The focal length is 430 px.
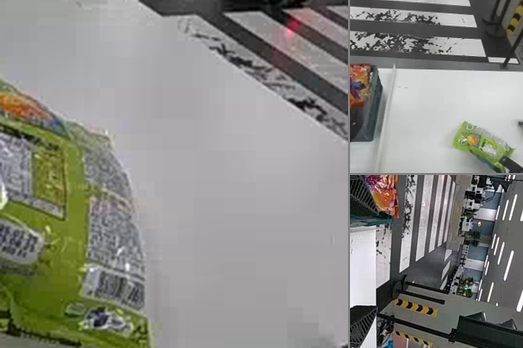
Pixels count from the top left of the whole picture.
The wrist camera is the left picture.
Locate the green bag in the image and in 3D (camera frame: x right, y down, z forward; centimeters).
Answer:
(36, 218), at (-7.5, 2.4, 22.3)

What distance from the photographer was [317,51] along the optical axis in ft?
11.65

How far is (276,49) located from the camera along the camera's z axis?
328.7 cm

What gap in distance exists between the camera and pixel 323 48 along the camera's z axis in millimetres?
3692

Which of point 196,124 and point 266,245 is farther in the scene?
point 196,124

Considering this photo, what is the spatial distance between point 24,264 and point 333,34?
4364 millimetres

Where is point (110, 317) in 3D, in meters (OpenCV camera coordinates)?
(-0.036, 0.080, 0.230)

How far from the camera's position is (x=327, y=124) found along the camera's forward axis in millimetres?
2583

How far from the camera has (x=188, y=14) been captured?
126.71 inches

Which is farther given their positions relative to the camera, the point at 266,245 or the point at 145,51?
the point at 145,51

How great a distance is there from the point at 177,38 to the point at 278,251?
42.8 cm

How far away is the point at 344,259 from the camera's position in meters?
0.42

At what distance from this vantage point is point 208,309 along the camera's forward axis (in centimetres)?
31.6

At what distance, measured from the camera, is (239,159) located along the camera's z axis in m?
0.49

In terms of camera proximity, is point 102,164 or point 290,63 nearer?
point 102,164

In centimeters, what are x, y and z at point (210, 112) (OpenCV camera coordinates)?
(4.3, -7.7, 55.2)

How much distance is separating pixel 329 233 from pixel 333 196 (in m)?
0.07

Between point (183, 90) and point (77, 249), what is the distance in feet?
1.23
